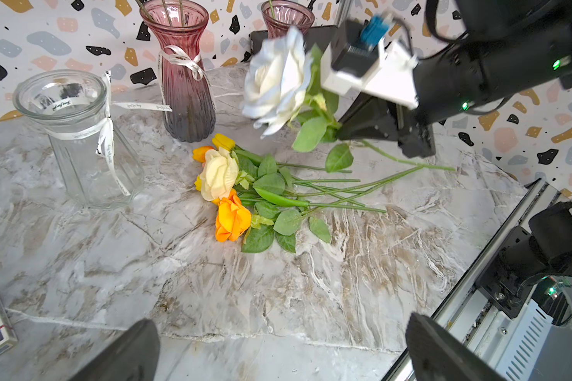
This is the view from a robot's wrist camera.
> Quick one, camera's view: which side of the orange bloom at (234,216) is closer to the gripper, right or left?
right
> When the gripper slides sideways to push the orange bloom, which side of the gripper trails, left or right, from the camera's view?
right
